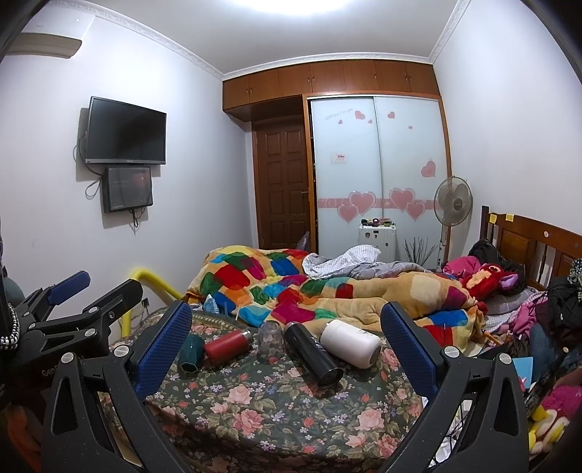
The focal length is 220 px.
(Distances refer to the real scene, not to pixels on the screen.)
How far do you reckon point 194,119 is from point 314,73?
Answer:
141.3 cm
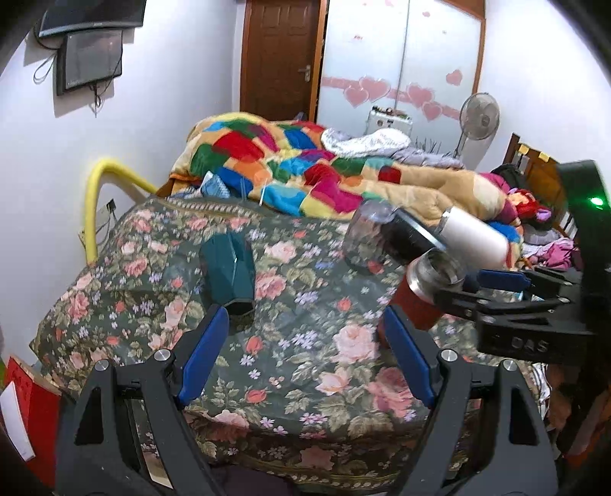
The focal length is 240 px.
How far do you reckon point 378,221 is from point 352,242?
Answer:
5.4 cm
